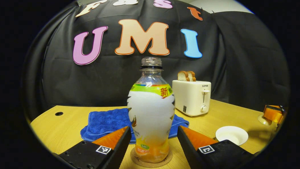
how much further back is the surface at column 219, row 34 compared to the surface at column 193, row 96
398 mm
Let me check the distance from the surface at column 170, row 62 to the surface at column 133, row 110.
646 mm
If I drew a straight line from the surface at column 219, row 34 to the surface at column 210, row 43, how long would it be?
356 mm
Range to the surface at column 210, row 43?
732 mm
